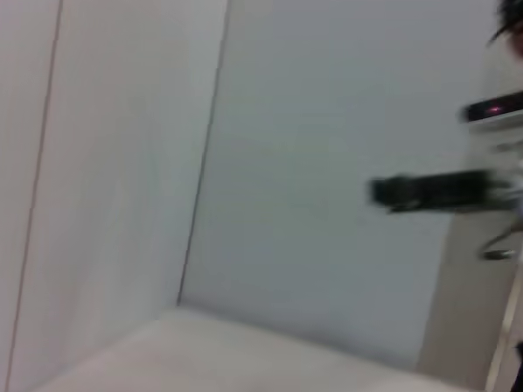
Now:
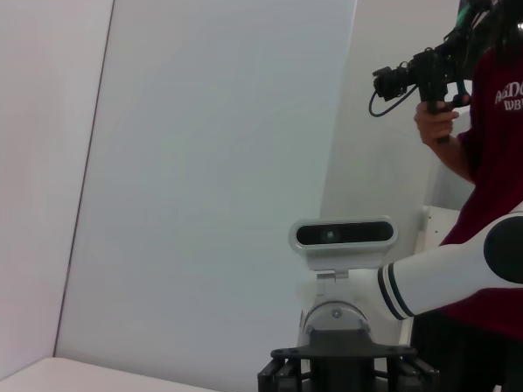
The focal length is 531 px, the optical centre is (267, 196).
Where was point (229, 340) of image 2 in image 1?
[349, 311]
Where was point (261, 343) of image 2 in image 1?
[384, 316]
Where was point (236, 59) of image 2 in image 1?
[368, 7]
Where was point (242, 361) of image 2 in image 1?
[362, 333]
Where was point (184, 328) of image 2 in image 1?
[301, 295]
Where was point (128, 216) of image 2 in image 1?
[246, 177]
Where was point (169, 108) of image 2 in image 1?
[292, 62]
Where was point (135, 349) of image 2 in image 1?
[251, 313]
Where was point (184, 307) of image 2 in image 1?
[302, 274]
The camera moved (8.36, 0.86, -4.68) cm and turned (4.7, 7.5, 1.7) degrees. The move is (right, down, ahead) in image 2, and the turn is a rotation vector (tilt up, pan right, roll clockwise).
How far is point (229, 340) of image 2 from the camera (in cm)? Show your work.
Match in image 1: (349, 311)
Lens distortion: small
Without the rotation = (349, 311) rotated by (-4.7, -7.5, -1.7) degrees = (284, 354)
Disparity in x = 284 - 229 = 55 px
Pixels from centre = 284 - 267 = 17 px
Depth = (focal length * move right - pixels from centre * move ahead) / disparity = (531 * 8.36 - 17 * (-4.68)) / 55 = (4439.16 - (-79.56)) / 55 = 4518.72 / 55 = 82.2 cm
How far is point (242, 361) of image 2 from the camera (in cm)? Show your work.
Match in image 1: (362, 333)
Lens distortion: small
Without the rotation = (362, 333) rotated by (-4.7, -7.5, -1.7) degrees = (298, 376)
Disparity in x = 298 - 242 = 56 px
Pixels from centre = 298 - 267 = 31 px
Depth = (focal length * move right - pixels from centre * move ahead) / disparity = (531 * 8.36 - 31 * (-4.68)) / 56 = (4439.16 - (-145.08)) / 56 = 4584.24 / 56 = 81.9 cm
